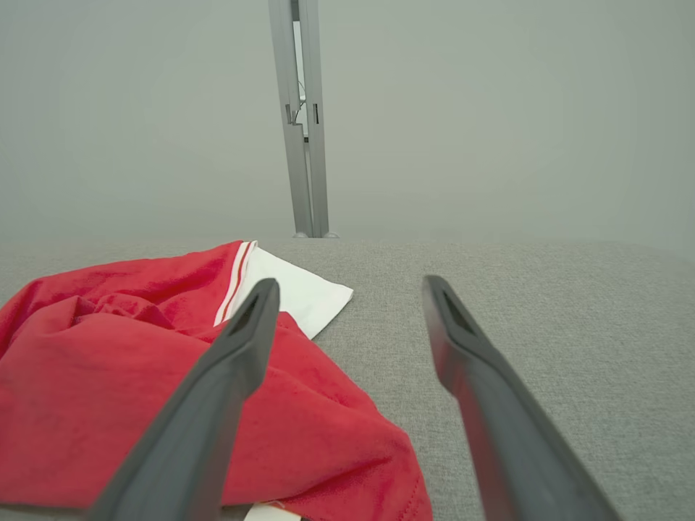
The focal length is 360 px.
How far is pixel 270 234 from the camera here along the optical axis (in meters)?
0.801

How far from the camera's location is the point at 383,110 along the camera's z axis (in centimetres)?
65.8

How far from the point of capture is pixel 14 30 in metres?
0.622

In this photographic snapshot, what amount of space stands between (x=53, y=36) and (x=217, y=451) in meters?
0.893

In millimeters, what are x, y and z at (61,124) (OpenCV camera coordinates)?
(-596, -283, 707)

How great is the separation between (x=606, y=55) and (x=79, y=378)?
809 millimetres

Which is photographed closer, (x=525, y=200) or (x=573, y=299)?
(x=573, y=299)

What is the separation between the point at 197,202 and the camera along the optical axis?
772mm

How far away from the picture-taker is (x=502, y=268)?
388 millimetres

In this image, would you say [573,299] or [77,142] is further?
[77,142]

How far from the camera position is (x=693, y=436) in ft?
0.705

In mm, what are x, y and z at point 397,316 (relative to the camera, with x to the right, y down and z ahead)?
(43, 48, 310)

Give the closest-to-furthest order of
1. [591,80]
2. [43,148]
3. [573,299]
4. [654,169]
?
[573,299], [591,80], [654,169], [43,148]

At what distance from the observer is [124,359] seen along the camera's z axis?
186 millimetres

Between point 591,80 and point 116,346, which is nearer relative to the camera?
point 116,346

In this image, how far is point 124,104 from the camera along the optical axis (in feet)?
2.231

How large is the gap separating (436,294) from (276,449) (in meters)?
0.130

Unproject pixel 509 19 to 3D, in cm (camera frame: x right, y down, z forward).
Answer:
(26.3, -39.2, 57.5)

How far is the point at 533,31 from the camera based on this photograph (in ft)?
1.906

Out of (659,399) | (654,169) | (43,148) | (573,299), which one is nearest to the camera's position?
(659,399)

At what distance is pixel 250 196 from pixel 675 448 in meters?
0.726

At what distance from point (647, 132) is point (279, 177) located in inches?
27.20

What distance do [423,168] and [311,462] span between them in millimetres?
623
